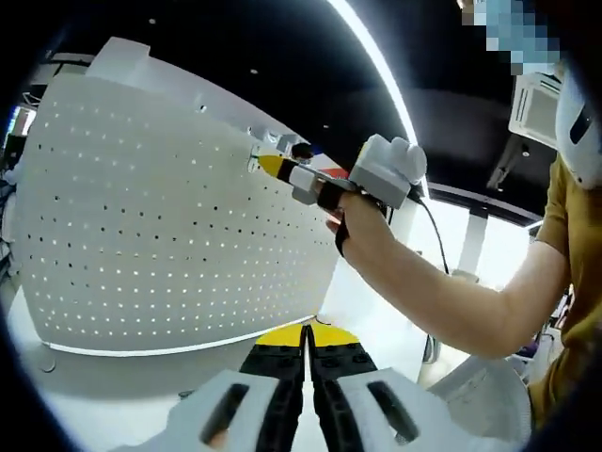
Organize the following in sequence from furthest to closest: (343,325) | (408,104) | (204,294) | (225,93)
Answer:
(225,93) > (408,104) > (343,325) > (204,294)

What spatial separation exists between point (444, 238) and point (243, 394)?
5.95 meters

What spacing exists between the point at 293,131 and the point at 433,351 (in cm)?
385.9

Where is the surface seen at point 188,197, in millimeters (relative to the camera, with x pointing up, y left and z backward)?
(42, 148, -222)

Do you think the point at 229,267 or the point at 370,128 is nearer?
the point at 229,267

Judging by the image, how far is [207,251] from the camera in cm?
26.3

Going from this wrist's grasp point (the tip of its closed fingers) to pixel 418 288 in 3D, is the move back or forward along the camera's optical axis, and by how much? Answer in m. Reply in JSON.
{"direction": "forward", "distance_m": 0.048}

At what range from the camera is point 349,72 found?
69.05 inches

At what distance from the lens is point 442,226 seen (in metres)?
4.59

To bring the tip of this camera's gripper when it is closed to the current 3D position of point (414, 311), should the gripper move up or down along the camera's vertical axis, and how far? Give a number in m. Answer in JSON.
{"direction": "down", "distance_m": 0.035}

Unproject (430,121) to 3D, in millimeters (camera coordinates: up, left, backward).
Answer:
(1558, -1818, -2124)

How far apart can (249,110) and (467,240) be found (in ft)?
19.83

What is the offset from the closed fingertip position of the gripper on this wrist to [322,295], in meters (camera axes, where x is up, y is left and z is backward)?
(-0.141, -0.056, -0.441)

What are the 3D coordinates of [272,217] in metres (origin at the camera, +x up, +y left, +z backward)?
(0.023, 0.055, -0.342)

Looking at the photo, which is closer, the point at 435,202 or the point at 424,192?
the point at 424,192

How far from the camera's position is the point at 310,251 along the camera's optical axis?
45.9 centimetres

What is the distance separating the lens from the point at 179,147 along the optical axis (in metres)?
0.19

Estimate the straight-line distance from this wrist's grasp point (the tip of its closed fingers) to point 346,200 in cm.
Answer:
12.0

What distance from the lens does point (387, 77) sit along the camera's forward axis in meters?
1.39

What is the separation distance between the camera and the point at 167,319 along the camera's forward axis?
0.23 m

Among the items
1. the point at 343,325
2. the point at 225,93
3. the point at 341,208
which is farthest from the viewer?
the point at 225,93

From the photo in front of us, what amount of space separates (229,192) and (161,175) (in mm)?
104

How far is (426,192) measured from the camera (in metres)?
4.37

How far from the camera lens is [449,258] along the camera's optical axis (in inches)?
172.58

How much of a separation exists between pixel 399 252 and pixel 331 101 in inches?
116.07

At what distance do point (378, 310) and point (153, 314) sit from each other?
775 mm

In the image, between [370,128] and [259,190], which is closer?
[259,190]
